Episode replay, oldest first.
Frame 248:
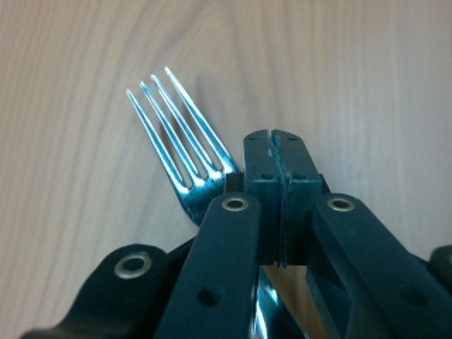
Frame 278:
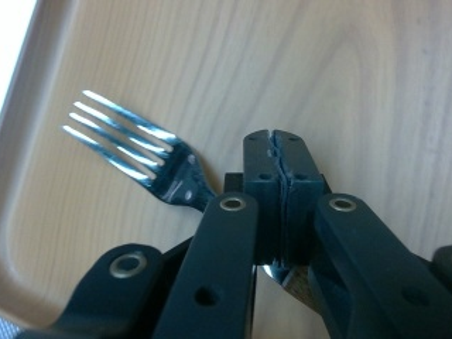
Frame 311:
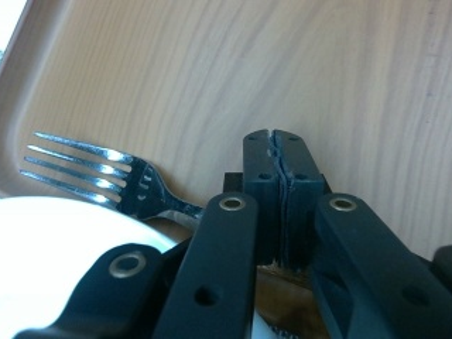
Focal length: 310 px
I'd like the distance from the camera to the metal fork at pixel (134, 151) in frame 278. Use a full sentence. The metal fork at pixel (134, 151) in frame 278 has a depth from the camera of 13.0 cm.
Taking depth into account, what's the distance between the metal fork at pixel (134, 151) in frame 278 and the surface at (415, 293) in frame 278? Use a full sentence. The surface at (415, 293) in frame 278 lies at a distance from the metal fork at pixel (134, 151) in frame 278 of about 11.0 cm.
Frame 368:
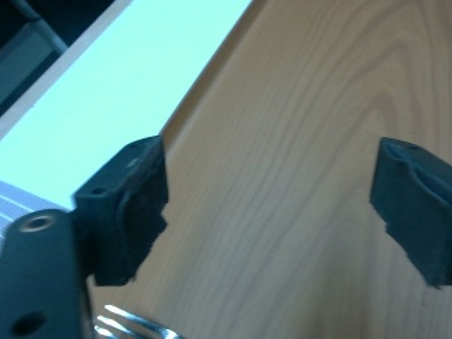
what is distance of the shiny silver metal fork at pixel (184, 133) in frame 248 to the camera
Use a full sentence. The depth of the shiny silver metal fork at pixel (184, 133) in frame 248 is 12.2 cm.
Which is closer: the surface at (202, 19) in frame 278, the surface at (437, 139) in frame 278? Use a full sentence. Of the two, the surface at (202, 19) in frame 278 and the surface at (437, 139) in frame 278, the one nearest the camera is the surface at (437, 139) in frame 278.
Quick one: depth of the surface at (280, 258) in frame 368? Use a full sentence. From where the picture was taken, the surface at (280, 258) in frame 368 is about 15.1 cm away.
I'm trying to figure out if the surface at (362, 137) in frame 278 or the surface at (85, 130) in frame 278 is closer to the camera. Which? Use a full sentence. Weighing the surface at (362, 137) in frame 278 against the surface at (85, 130) in frame 278 for camera distance, the nearer is the surface at (362, 137) in frame 278.
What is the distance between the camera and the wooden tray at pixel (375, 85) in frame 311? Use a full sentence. The wooden tray at pixel (375, 85) in frame 311 lies at roughly 10.2 cm from the camera.
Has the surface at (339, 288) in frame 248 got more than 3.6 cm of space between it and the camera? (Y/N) Y
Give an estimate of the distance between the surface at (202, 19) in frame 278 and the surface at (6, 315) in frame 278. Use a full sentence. distance from the surface at (202, 19) in frame 278 to the surface at (6, 315) in frame 278 is roughly 14.4 cm
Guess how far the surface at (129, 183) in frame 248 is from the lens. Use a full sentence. The camera is separated from the surface at (129, 183) in frame 248 by 12.2 cm.
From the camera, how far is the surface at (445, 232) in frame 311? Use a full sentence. The z-distance from the camera to the surface at (445, 232) in frame 311 is 8.7 cm.
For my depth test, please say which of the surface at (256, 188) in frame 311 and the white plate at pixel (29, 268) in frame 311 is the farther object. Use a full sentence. Looking at the surface at (256, 188) in frame 311 and the white plate at pixel (29, 268) in frame 311, the one further back is the white plate at pixel (29, 268) in frame 311.
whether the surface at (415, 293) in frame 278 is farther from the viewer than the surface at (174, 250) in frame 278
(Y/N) N
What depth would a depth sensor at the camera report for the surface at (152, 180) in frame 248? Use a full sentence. The camera's distance to the surface at (152, 180) in frame 248 comes out to 12.0 cm.
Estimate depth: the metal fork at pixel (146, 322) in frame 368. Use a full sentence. The metal fork at pixel (146, 322) in frame 368 is at a depth of 15.8 cm.
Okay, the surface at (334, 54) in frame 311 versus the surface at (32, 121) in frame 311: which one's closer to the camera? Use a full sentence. In the comparison between the surface at (334, 54) in frame 311 and the surface at (32, 121) in frame 311, the closer to the camera is the surface at (334, 54) in frame 311.
